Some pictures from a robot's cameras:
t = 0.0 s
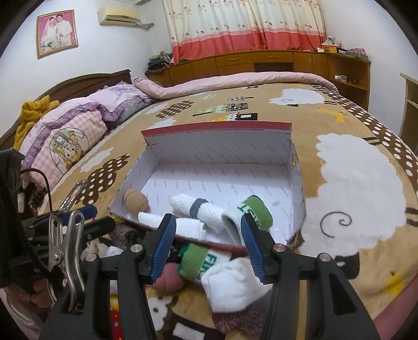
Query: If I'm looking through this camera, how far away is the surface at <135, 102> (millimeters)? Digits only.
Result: 1060
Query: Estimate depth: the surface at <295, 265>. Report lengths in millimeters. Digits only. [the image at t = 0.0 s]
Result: 60
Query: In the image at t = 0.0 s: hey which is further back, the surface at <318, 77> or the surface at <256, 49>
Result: surface at <256, 49>
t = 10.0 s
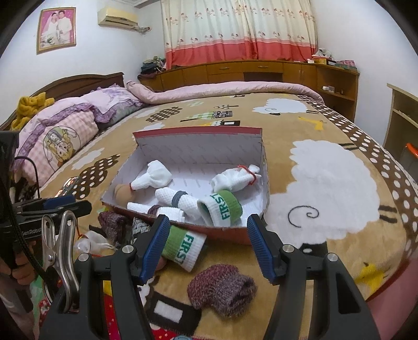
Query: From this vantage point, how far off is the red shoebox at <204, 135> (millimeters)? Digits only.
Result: 293
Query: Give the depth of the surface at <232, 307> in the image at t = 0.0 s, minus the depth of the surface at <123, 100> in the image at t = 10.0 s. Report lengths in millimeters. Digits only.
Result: -948
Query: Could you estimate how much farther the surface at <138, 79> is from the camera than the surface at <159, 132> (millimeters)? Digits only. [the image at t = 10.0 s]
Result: 1884
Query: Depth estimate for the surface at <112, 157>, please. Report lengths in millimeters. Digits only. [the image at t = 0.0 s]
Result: 554
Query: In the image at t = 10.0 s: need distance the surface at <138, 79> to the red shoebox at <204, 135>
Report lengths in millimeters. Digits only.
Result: 2743
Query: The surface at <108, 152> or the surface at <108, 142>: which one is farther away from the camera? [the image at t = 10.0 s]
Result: surface at <108, 142>
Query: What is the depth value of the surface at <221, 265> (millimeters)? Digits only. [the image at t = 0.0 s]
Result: 126
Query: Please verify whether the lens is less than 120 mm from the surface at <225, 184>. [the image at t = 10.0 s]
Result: no
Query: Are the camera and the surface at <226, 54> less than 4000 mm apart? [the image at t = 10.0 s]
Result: yes
